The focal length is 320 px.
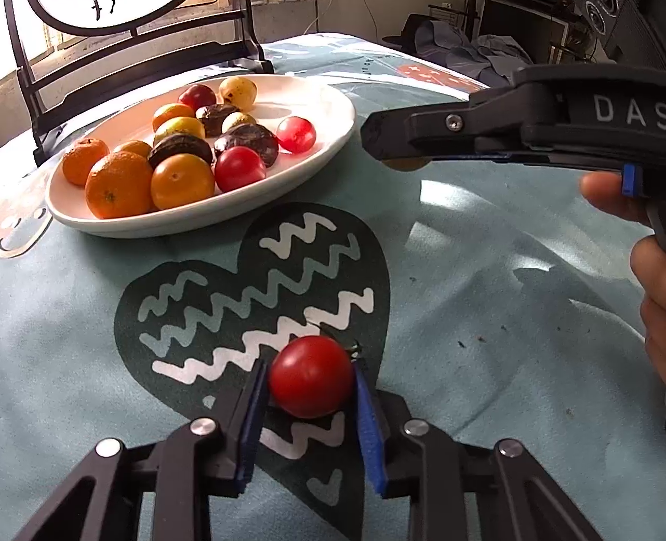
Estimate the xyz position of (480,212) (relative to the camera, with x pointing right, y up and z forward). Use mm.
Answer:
(98, 39, 193)

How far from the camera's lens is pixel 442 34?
2.912ft

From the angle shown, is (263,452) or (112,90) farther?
(112,90)

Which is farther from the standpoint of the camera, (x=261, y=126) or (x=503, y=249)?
(x=261, y=126)

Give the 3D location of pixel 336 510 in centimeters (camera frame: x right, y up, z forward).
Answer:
(0.3, -8.5, 9.0)

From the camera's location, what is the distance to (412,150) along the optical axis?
0.342 ft

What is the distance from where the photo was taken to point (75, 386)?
109 millimetres

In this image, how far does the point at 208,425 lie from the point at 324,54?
1.863ft

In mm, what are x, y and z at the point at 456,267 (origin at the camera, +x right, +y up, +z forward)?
(68, 2, 166)

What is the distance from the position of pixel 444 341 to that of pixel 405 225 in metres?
0.074

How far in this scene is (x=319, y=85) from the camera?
264mm

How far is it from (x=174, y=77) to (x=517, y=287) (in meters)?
0.578

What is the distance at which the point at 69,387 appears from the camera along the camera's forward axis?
10.7cm

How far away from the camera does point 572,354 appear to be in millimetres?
130

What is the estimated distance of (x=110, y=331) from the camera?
131mm

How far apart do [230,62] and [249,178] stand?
1.490 ft

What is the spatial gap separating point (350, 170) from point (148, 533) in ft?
0.789

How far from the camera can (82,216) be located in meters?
0.168

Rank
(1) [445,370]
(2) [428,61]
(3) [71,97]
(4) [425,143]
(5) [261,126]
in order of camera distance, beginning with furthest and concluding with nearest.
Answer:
(2) [428,61], (3) [71,97], (5) [261,126], (1) [445,370], (4) [425,143]

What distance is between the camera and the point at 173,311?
0.466 feet

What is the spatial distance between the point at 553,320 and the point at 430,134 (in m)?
0.125

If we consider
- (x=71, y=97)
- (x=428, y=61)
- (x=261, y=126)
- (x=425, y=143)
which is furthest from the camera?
(x=428, y=61)

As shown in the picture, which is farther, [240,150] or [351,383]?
[240,150]
